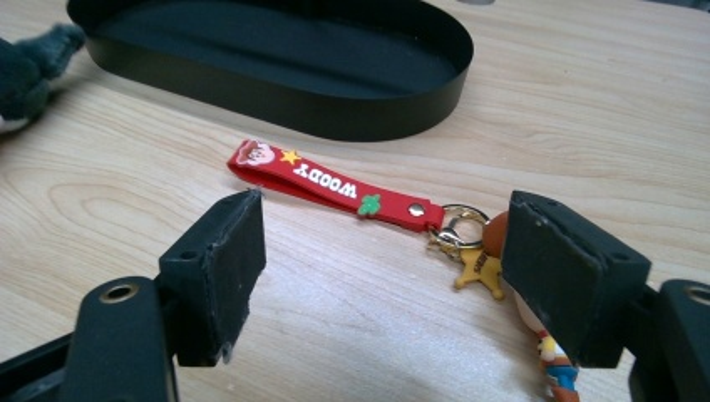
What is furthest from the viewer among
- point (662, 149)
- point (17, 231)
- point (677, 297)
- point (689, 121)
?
point (689, 121)

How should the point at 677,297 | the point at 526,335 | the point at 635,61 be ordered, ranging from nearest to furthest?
the point at 677,297 → the point at 526,335 → the point at 635,61

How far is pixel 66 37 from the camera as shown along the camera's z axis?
0.221m

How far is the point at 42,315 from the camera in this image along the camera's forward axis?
0.449ft

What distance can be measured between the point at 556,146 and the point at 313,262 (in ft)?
0.541

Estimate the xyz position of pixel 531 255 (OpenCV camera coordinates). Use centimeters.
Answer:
(4.3, 1.3, 8.7)

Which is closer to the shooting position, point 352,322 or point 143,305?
point 143,305

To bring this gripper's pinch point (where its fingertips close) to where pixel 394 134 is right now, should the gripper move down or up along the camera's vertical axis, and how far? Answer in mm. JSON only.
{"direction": "up", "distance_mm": 45}

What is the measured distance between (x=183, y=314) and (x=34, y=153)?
195 mm

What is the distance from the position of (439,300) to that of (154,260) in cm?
12.2

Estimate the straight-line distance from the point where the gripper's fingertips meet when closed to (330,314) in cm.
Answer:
5.2

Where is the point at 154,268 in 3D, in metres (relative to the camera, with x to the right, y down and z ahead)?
(-0.084, 0.029, 0.153)

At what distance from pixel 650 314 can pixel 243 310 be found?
3.20 inches

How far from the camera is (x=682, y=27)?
35.5cm

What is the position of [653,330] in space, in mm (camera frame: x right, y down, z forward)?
(52, 22, 62)

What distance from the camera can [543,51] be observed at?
1.005ft

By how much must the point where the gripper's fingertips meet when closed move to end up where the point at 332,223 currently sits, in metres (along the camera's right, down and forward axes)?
(-0.019, 0.004, 0.061)

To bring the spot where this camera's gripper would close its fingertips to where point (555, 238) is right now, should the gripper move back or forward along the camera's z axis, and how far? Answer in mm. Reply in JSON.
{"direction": "back", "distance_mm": 34}

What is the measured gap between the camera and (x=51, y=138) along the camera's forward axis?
204mm

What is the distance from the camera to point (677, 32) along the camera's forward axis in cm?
34.6

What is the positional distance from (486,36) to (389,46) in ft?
0.312

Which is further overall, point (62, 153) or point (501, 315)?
point (62, 153)

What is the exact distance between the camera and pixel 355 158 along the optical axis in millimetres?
205

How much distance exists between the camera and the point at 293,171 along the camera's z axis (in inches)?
7.05

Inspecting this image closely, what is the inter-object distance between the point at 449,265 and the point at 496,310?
26 millimetres

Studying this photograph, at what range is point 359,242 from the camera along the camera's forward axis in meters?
0.167

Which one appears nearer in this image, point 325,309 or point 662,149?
point 325,309
